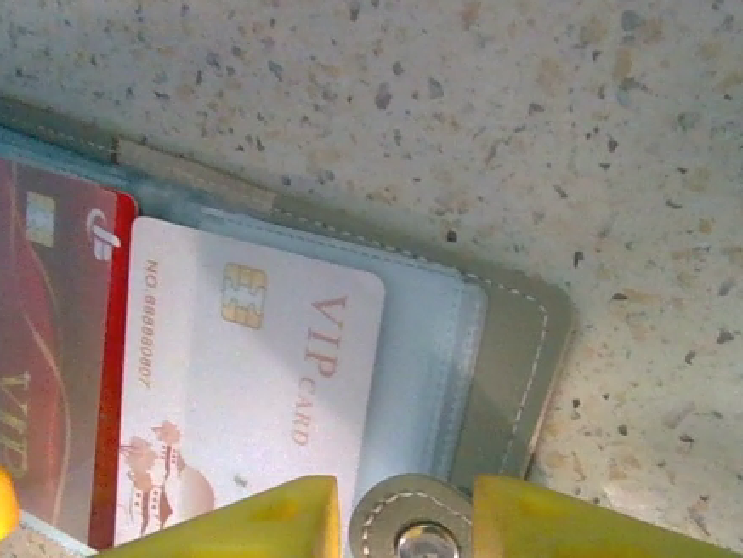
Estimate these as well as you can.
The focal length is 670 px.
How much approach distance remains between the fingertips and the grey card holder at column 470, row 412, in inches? About 1.1 in
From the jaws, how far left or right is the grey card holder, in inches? Right: 0.5 in
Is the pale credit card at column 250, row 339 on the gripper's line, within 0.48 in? No
